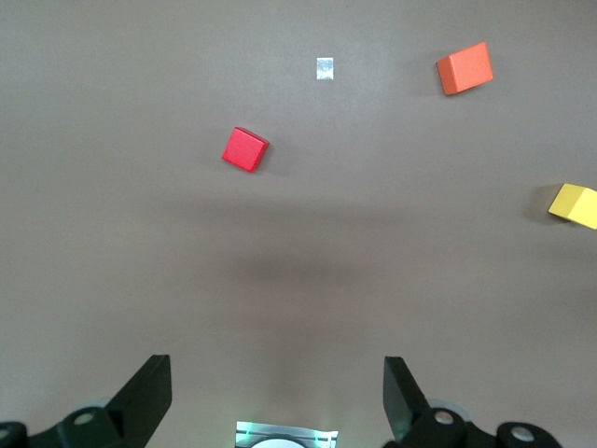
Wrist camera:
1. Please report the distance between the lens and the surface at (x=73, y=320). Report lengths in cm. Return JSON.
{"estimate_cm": 63.8}
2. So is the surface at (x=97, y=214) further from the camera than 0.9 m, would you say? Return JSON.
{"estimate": false}
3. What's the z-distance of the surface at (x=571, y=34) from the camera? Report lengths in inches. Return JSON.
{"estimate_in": 19.9}
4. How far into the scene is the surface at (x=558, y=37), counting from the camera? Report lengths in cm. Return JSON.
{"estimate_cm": 50.8}
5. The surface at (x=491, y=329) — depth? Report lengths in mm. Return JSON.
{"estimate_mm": 626}
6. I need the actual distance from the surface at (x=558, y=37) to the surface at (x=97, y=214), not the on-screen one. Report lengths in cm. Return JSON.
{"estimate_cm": 74.3}
